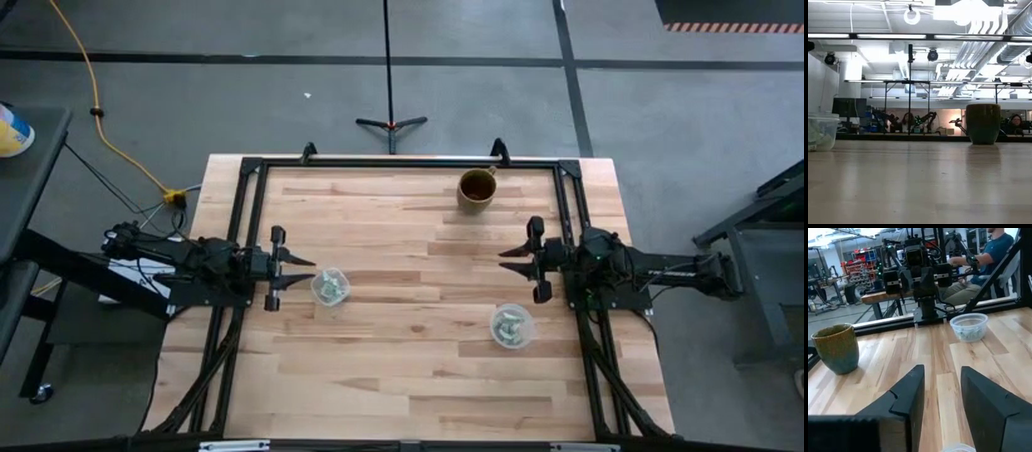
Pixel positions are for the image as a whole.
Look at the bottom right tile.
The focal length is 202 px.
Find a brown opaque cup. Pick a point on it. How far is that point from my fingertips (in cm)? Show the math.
Where the fingertips would meet: pixel (945, 376), depth: about 11.0 cm
Brown opaque cup: pixel (836, 347), depth: about 48.3 cm
Forward = object depth - fingertip depth = 48.3 - 11.0 = 37.3 cm
Right of the fingertips: about -22.7 cm
Down from the fingertips: about -0.4 cm
Total distance = sqrt(forward^2 + right^2 + down^2) = sqrt(37.3^2 + (-22.7)^2 + (-0.4)^2) = 43.7 cm
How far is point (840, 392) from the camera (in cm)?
45.6
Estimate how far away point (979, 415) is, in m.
0.076
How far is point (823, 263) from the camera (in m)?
4.817
